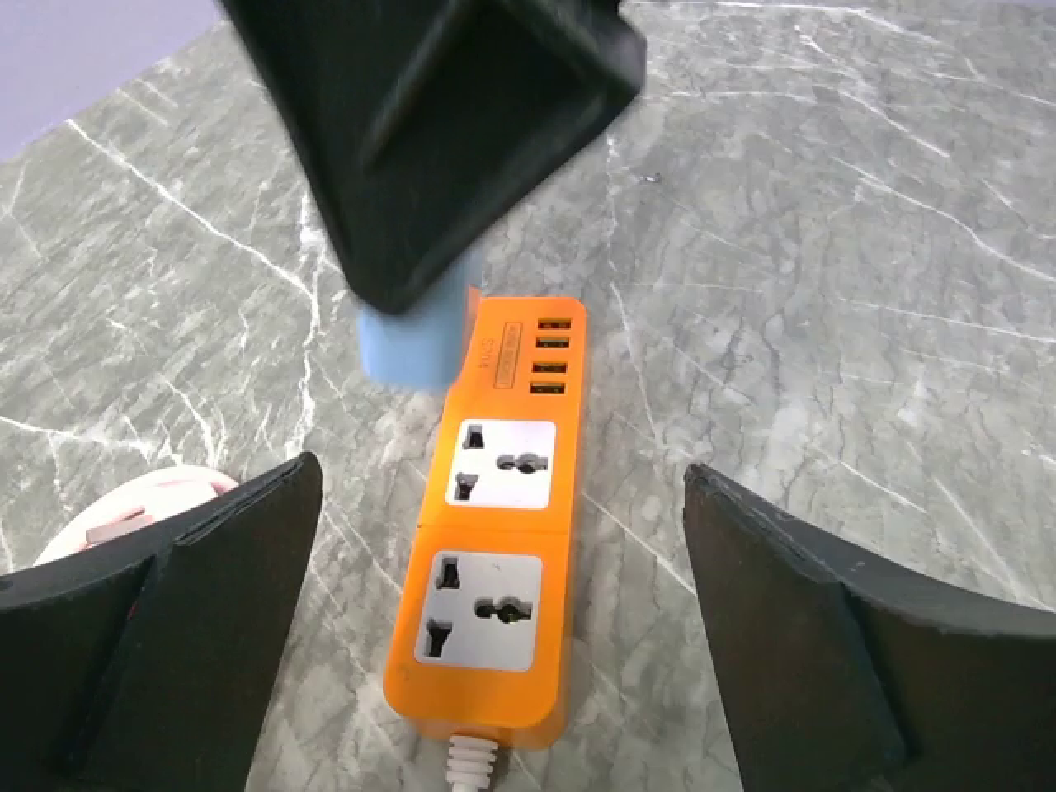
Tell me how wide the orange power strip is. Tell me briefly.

Best guess: 4.9 centimetres.

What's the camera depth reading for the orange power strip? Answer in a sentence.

The orange power strip sits about 19.8 centimetres away.

